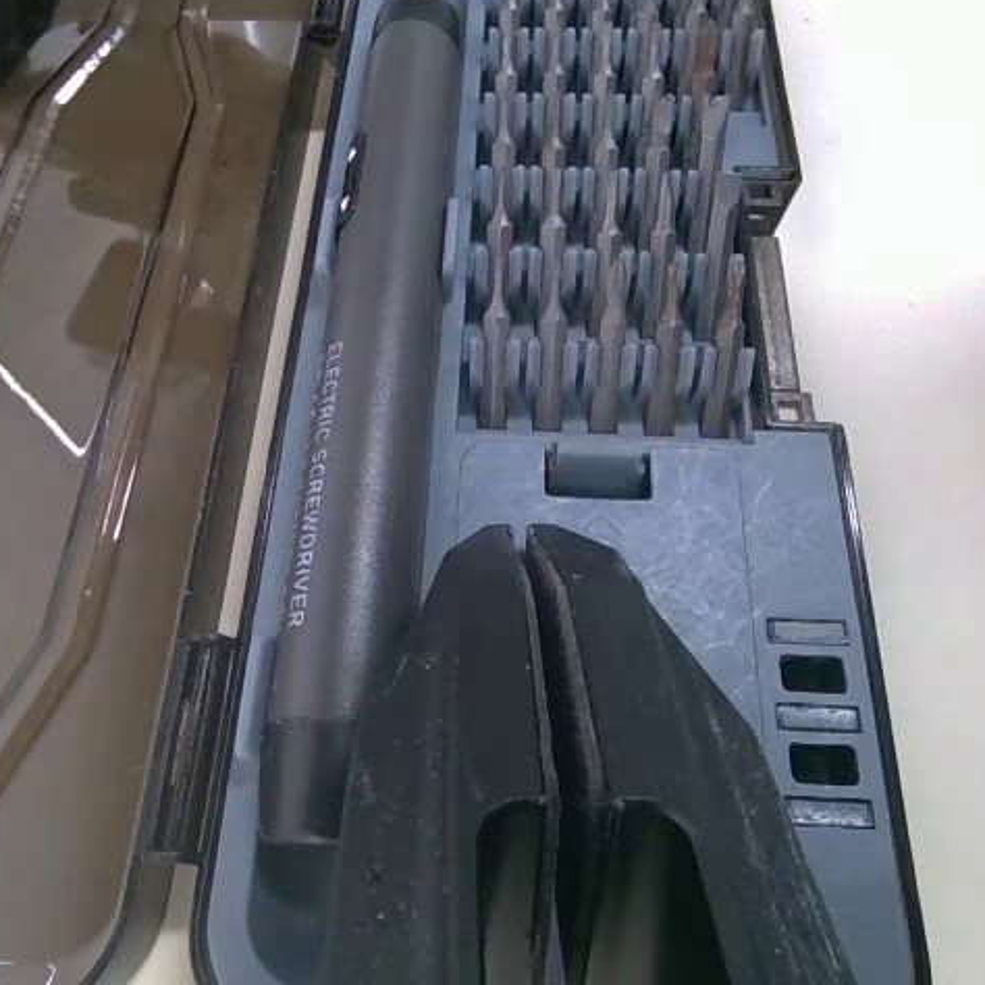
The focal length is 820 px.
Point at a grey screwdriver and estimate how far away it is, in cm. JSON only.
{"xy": [352, 580], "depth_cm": 9.6}
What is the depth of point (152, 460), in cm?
13.3
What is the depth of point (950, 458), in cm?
13.1
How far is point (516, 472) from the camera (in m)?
0.113
